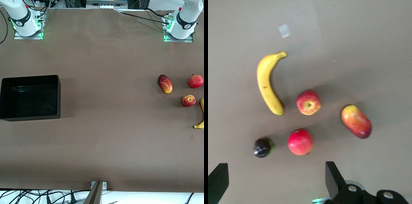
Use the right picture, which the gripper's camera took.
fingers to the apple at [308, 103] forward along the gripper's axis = 29 centimeters
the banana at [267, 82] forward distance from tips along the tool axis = 32 centimeters
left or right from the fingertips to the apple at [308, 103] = Right
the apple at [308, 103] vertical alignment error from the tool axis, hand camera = 4 centimeters up
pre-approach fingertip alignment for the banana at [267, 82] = 5 centimeters left, 10 centimeters up
